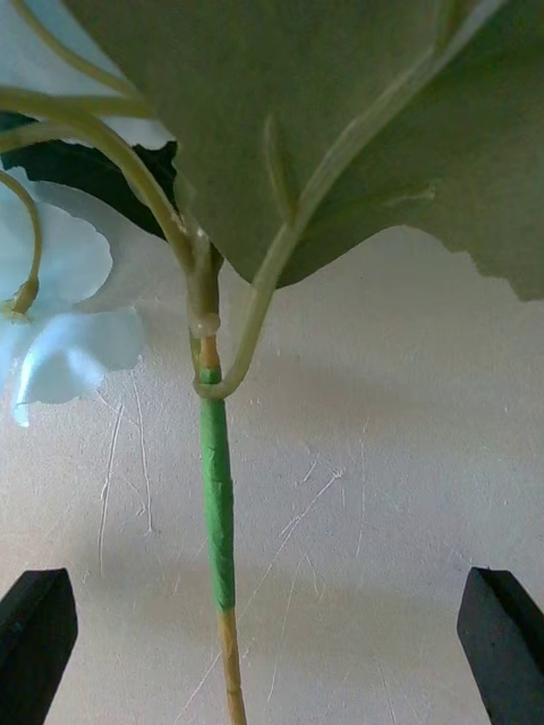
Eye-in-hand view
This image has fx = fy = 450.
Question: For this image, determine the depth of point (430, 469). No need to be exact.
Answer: 11 cm.

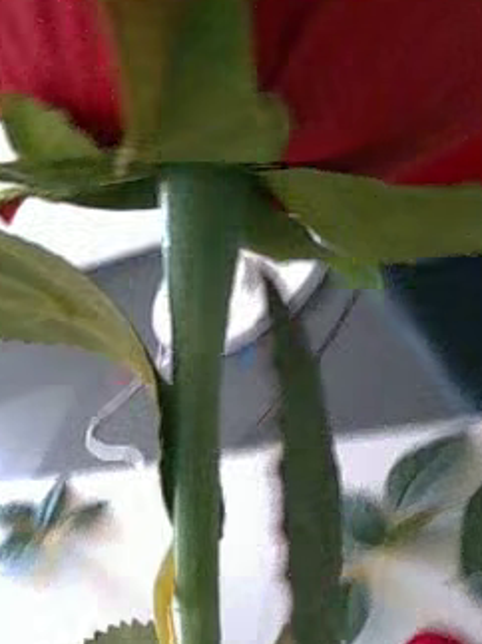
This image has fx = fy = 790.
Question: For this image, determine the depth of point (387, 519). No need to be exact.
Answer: 48 cm.

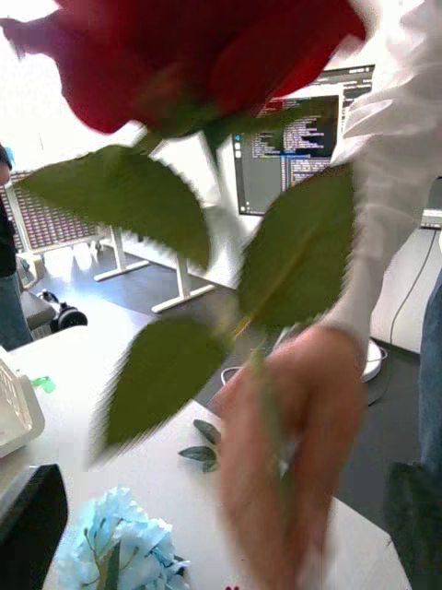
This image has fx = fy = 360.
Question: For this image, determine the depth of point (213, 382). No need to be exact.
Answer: 191 cm.

